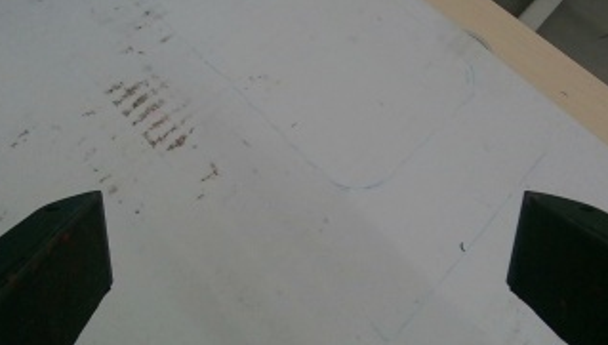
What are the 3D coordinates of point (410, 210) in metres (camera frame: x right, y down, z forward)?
(0.074, 0.027, 0.298)

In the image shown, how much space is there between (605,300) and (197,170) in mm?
242

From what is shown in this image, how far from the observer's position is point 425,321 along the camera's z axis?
26.6 centimetres

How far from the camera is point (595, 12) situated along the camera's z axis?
1411 mm

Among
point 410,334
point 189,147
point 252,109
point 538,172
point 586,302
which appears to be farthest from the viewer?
point 538,172

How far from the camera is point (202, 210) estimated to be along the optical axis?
0.885 ft

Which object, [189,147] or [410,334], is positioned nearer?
[410,334]

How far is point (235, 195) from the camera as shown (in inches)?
10.96

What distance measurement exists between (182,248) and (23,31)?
21.6 centimetres

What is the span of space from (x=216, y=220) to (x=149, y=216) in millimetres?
43

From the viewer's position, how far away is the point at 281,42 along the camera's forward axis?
34.4cm

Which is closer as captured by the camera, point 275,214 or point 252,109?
point 275,214

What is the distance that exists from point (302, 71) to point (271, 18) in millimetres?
61

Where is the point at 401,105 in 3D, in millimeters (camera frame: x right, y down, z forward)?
(76, -53, 337)

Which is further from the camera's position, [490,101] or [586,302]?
[490,101]

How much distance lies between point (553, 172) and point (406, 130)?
117 millimetres

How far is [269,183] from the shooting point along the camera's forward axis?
0.287 meters

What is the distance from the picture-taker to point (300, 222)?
0.279m

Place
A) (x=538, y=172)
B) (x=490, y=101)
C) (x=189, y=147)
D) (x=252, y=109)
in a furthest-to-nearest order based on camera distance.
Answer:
(x=490, y=101), (x=538, y=172), (x=252, y=109), (x=189, y=147)

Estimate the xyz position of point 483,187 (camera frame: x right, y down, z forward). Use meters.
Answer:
(0.131, 0.011, 0.317)

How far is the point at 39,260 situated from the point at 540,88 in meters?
0.424

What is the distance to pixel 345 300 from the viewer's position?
26.2 centimetres

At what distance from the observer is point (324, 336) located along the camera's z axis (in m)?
0.250
